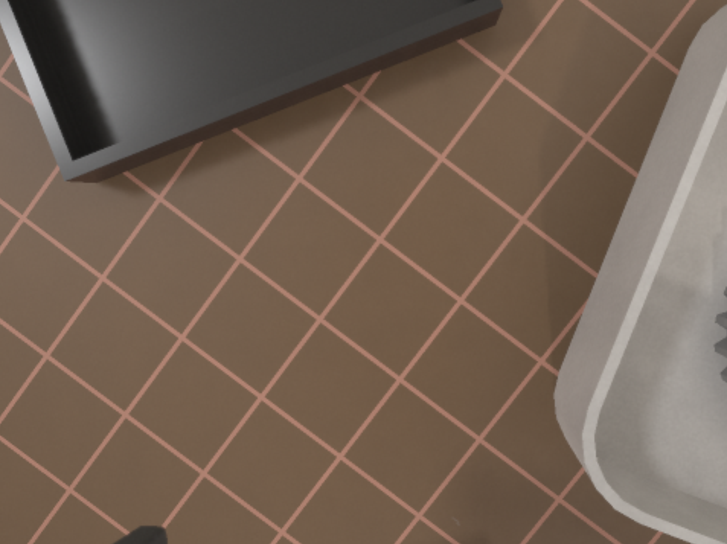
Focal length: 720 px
Range to the surface at (581, 285)?
A. 7.6 centimetres
B. 15.3 centimetres
B. 15.3 centimetres
Is the gap between the camera and the surface at (665, 3) smaller than 10 centimetres?
A. No
B. Yes
A. No
Quick check: how far is the surface at (349, 317) from the surface at (593, 262)?
A. 12.9 centimetres
B. 8.3 centimetres
C. 5.4 centimetres
C. 5.4 centimetres
What's the camera depth reading for the surface at (349, 317)?
A. 7.3 centimetres
B. 15.7 centimetres
B. 15.7 centimetres
What is the true 3D distance from the surface at (581, 285) to the surface at (221, 58)?
A. 9.0 centimetres
B. 15.6 centimetres
A. 9.0 centimetres
Give me the range from the camera to the surface at (221, 58).
A. 3.7 centimetres
B. 15.1 centimetres
C. 9.5 centimetres
D. 5.9 centimetres
B. 15.1 centimetres
What's the z-distance of the surface at (601, 125) from the camera?
A. 8.3 centimetres
B. 14.9 centimetres
B. 14.9 centimetres
